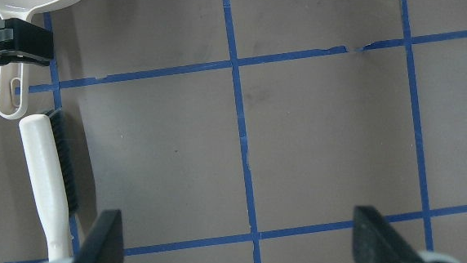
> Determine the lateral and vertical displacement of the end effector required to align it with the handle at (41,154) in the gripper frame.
Shift 216 mm to the left and 62 mm down.
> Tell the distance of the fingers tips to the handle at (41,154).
I estimate 373 mm.
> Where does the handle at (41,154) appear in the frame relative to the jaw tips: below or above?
The handle at (41,154) appears above the jaw tips in the frame.
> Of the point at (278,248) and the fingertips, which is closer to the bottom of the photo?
The point at (278,248) is nearer the bottom of the photo than the fingertips.
